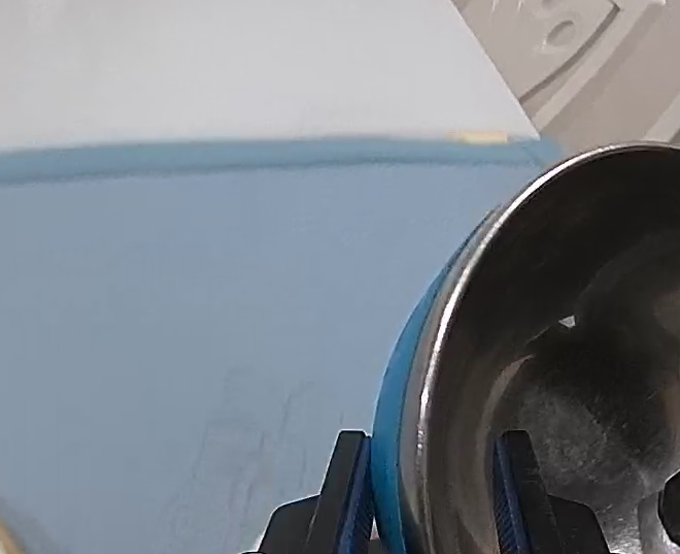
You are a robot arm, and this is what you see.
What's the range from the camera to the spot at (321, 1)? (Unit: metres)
Its depth is about 0.702m.

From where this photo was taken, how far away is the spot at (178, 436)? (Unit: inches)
The spot at (178, 436) sits about 13.2in away.

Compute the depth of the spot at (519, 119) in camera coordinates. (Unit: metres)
The spot at (519, 119) sits about 0.609m away.

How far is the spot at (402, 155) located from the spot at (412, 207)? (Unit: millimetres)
It's about 60mm.

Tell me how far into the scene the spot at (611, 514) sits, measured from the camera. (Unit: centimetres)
Roughly 14.2cm.

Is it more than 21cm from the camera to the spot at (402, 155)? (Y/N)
Y

